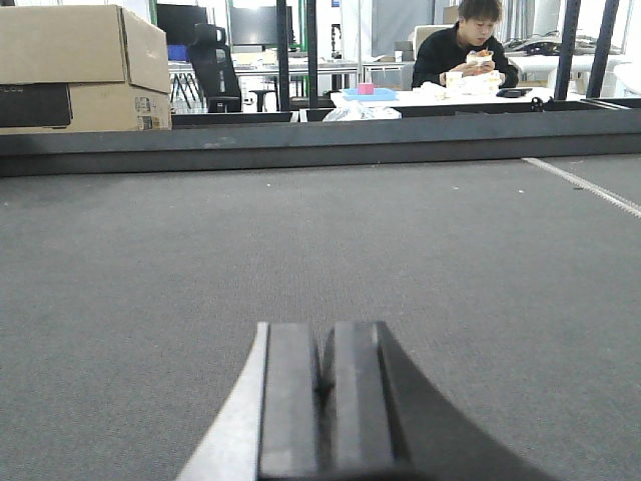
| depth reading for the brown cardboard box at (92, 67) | 861 millimeters |
